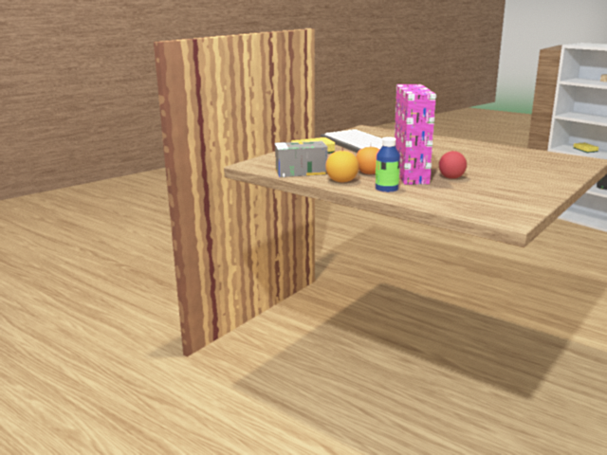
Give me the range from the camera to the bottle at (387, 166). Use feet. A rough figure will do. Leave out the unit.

4

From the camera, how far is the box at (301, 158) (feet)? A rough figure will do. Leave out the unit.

5

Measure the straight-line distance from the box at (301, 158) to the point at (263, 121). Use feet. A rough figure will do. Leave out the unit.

2

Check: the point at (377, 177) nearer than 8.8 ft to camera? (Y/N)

Y

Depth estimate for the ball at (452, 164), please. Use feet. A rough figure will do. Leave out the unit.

5

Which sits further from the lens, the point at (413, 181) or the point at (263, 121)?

point at (263, 121)

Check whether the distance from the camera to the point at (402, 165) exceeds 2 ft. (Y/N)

Y

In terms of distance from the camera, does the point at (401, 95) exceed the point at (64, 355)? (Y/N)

N

